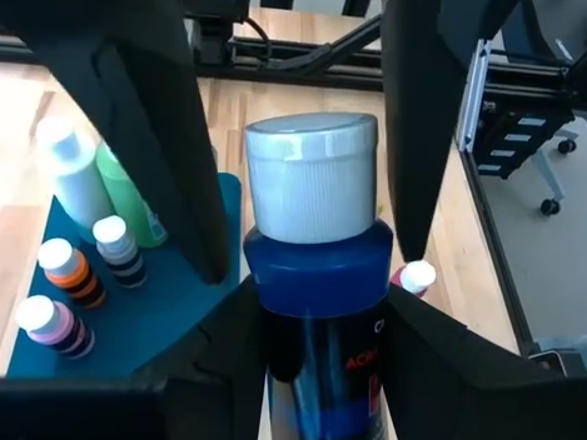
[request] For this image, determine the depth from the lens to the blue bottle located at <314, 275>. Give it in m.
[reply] 0.085 metres
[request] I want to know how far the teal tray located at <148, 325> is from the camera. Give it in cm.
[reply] 41.2 centimetres
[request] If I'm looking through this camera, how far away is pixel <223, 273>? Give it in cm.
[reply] 9.8 centimetres
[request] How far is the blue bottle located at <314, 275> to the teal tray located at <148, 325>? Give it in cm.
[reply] 37.4 centimetres
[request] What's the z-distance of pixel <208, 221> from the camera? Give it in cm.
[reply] 9.5 centimetres
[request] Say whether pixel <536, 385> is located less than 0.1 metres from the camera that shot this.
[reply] yes
